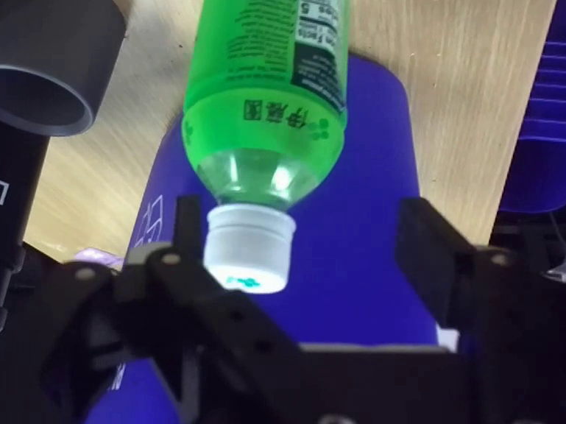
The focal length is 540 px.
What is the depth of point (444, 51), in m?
0.360
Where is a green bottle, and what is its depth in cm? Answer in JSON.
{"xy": [266, 90], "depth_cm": 19.3}
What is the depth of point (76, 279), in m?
0.112
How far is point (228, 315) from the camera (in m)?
0.095
